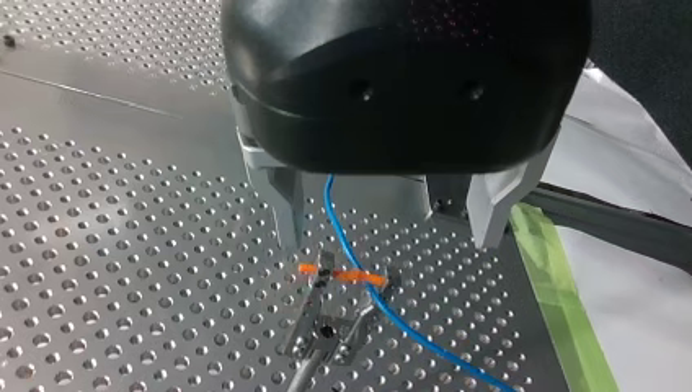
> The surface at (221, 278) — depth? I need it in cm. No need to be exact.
36
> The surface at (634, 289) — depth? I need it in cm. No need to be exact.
50
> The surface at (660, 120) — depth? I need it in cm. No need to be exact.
88
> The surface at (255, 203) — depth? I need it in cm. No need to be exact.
42
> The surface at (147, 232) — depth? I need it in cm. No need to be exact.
36
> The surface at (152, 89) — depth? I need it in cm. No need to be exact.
48
